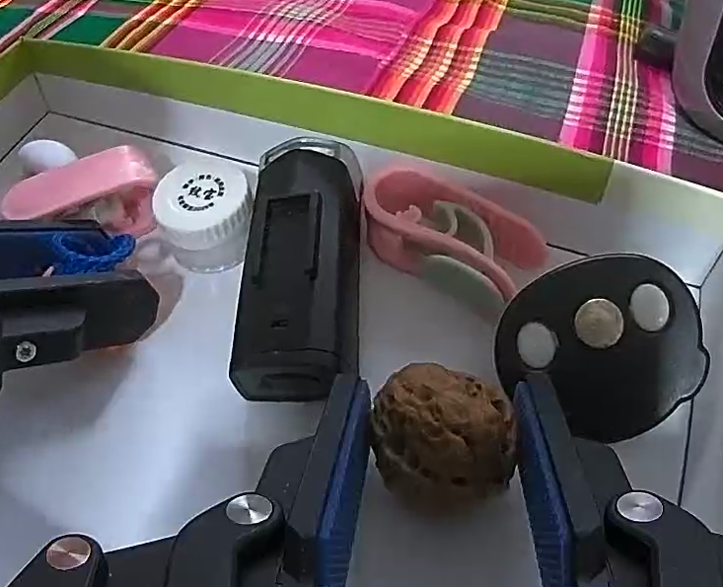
- camera depth of the point at (371, 119): 0.15 m.
- deeper object, the point at (559, 136) vs the point at (695, 550): The point at (559, 136).
- camera-to-point at (506, 122) distance: 0.19 m.
